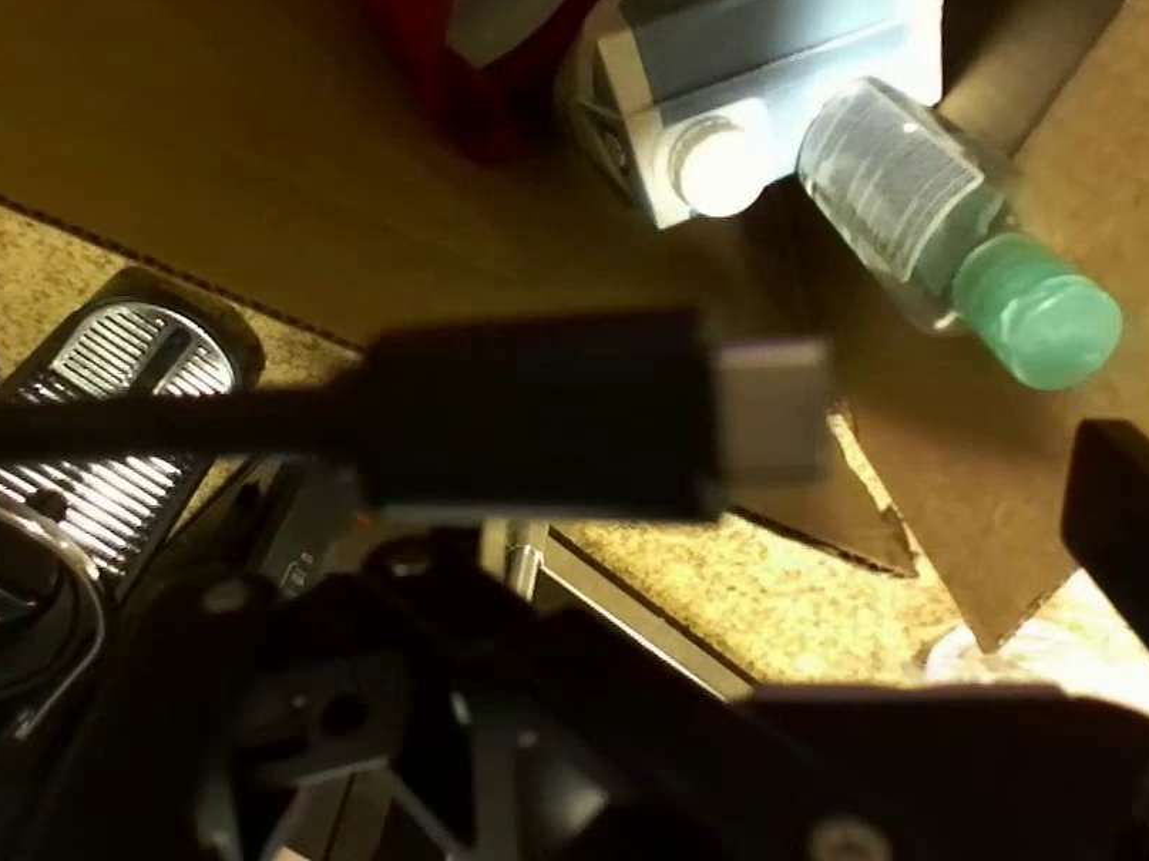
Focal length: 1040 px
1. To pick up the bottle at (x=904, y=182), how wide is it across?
32 millimeters
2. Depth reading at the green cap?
199 millimeters
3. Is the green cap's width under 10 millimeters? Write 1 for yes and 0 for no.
0
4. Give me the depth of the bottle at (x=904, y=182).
241 millimeters
